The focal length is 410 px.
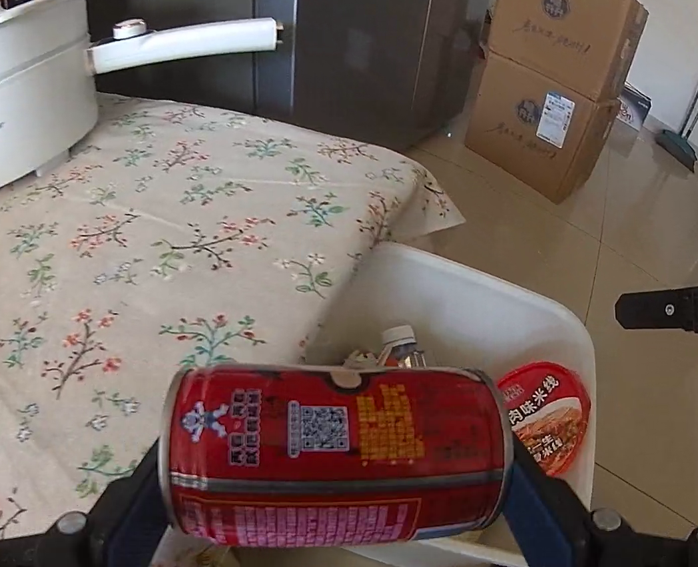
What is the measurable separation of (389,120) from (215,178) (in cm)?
57.4

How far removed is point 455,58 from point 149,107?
0.823m

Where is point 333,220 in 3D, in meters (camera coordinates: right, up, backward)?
(-0.011, 0.044, -0.283)

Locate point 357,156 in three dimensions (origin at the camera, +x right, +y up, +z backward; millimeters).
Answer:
(8, 114, -355)

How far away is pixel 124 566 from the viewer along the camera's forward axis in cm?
6.0

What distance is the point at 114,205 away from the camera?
285mm

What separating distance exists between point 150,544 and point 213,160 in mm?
321

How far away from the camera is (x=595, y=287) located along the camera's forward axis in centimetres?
77.0

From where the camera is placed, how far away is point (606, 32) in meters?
0.666

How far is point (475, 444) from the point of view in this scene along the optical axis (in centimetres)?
9.1

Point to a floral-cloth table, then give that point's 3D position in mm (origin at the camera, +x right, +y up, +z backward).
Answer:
[55,282], at (-196, 6, -224)

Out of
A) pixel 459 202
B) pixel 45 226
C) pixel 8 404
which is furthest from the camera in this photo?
pixel 459 202

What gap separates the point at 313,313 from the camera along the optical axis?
227 millimetres

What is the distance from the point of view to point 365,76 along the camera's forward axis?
2.090ft

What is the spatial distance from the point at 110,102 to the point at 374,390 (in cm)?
54.6

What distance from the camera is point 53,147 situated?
1.028ft

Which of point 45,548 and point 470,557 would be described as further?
point 470,557

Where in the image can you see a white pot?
(2, 108)

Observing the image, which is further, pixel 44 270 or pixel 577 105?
pixel 577 105

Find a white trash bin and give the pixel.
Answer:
(488, 302)

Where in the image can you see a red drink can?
(335,452)
